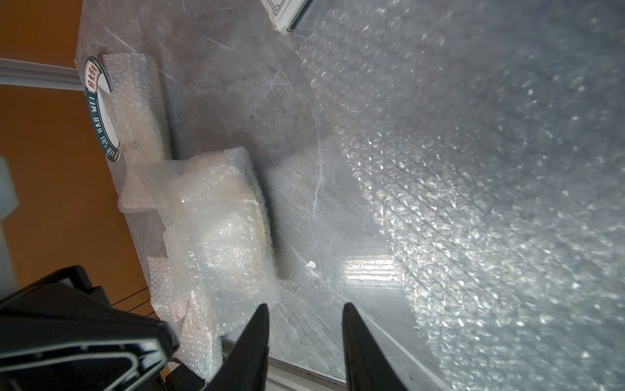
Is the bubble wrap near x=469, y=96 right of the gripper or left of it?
Right
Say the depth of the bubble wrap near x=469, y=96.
12.4 cm
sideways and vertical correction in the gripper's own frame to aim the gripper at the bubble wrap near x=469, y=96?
9.2 cm right / 7.7 cm up
